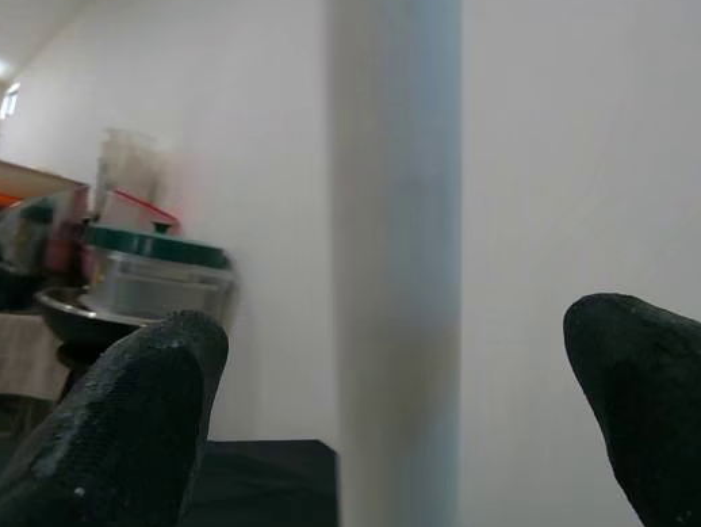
the leg @ (397, 262) rearward offset from the spot at pixel (182, 355): 2 cm
sensor-to-spot at pixel (586, 335) distance: 9 cm
measured depth of the spot at pixel (443, 118): 10 cm
the spot at pixel (451, 272) distance from viewpoint: 10 cm
the leg @ (397, 262)–the spot at pixel (414, 350) distance: 2 cm
the spot at pixel (409, 308) z-depth: 10 cm
Euclidean distance the spot at pixel (451, 272) to the spot at pixel (409, 308): 1 cm
point-to-point distance the spot at pixel (443, 118)–the spot at pixel (586, 335): 5 cm
